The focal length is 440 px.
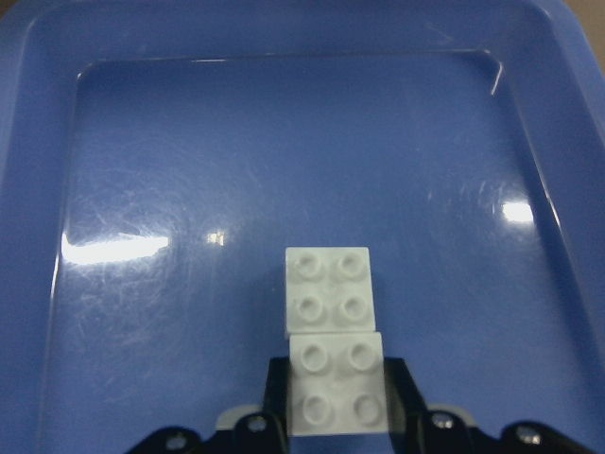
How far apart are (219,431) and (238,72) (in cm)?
16.9

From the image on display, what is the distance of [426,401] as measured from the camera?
0.17 meters

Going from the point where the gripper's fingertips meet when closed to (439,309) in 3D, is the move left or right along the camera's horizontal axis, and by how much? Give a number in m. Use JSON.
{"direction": "right", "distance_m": 0.044}

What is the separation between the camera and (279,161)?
20.3cm

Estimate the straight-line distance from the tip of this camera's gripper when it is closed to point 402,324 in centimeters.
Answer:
3.7

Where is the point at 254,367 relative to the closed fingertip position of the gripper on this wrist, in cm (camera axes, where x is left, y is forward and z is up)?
(3.1, 0.8, 0.4)

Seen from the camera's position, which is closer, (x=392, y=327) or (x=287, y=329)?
(x=287, y=329)

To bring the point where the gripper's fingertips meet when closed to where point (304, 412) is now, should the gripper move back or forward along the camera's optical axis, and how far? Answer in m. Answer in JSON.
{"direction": "back", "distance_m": 0.021}

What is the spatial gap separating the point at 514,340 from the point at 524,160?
8.7 centimetres

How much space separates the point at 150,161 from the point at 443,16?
0.522 feet

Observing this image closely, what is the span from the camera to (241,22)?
0.21 metres

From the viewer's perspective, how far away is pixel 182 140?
0.668 ft

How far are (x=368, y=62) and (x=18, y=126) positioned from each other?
0.536 ft

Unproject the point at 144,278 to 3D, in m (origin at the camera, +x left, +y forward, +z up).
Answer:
(0.065, 0.178, -0.021)

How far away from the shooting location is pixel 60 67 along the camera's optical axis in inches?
8.06

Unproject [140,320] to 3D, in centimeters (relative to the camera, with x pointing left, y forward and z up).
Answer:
(6.4, 17.2, -3.6)

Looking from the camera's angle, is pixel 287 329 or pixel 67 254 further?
pixel 67 254

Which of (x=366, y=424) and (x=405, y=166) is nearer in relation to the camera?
(x=366, y=424)

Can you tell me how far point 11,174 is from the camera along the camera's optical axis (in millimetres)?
169

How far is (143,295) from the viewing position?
0.17m

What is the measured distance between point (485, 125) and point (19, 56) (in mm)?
213

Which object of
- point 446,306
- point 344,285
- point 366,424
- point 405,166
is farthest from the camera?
point 405,166

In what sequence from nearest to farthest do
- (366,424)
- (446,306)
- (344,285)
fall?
1. (366,424)
2. (344,285)
3. (446,306)

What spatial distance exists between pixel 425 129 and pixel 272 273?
0.341 feet

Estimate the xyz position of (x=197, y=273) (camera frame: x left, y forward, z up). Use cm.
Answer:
(4.4, 18.0, -1.9)

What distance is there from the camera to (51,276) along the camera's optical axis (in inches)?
6.91

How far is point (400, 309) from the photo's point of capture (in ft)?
0.59
